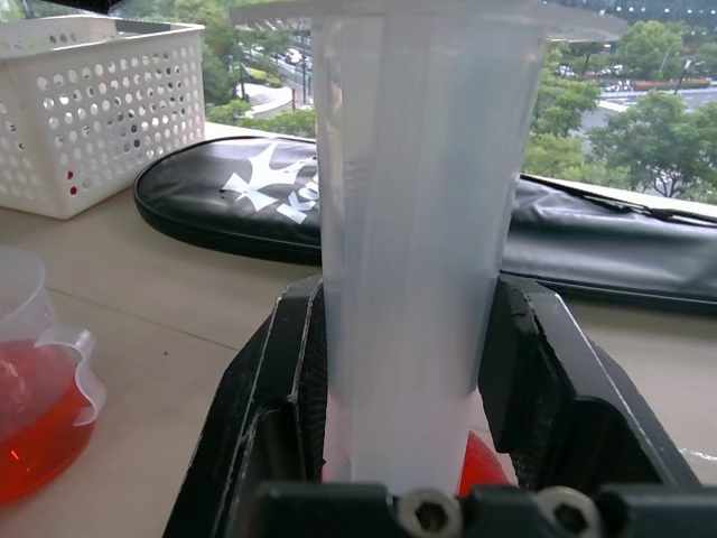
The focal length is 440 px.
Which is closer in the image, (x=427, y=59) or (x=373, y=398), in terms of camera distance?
(x=427, y=59)

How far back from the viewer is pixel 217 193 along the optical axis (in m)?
0.371

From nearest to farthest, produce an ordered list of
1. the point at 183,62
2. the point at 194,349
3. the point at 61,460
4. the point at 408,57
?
the point at 408,57 → the point at 61,460 → the point at 194,349 → the point at 183,62

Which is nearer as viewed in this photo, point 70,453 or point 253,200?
point 70,453

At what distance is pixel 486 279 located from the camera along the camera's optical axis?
0.079m

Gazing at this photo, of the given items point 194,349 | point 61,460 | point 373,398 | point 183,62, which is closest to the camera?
point 373,398

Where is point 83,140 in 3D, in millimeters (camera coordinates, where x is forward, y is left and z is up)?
(353, 215, 103)

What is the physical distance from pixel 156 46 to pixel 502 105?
42.4 centimetres

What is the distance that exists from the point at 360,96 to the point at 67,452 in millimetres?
191

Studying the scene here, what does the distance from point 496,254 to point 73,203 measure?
0.378m

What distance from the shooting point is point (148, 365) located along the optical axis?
234mm

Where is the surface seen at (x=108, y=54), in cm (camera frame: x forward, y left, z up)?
(35.6, 19.8, 17.5)

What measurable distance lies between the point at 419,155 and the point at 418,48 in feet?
0.048

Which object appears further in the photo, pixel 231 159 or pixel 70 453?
pixel 231 159

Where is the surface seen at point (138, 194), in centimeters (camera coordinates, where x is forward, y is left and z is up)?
(36.5, 17.6, 6.2)

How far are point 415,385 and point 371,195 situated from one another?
3.8 centimetres

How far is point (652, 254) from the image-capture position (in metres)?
0.300

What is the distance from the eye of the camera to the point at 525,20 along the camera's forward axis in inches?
2.42

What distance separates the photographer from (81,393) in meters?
0.186

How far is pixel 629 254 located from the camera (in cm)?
30.0

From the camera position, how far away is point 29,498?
0.176 meters

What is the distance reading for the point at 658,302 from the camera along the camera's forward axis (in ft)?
0.898
